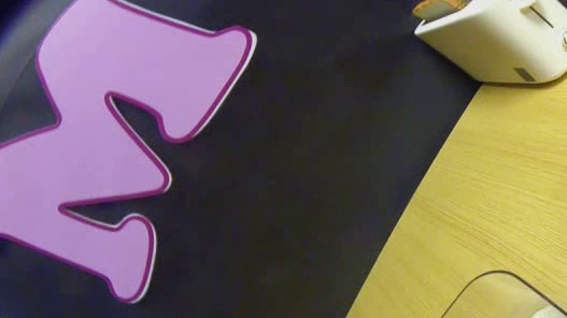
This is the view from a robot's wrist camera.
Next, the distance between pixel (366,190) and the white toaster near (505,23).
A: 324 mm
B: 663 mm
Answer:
A
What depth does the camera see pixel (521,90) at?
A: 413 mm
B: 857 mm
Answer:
A
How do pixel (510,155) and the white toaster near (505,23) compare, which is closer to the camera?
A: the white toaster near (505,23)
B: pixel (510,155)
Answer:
A
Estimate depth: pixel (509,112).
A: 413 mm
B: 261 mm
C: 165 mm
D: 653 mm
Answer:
A
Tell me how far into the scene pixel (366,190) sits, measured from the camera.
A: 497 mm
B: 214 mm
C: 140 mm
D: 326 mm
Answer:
A
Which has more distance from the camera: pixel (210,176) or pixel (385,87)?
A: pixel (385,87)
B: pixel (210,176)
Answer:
A
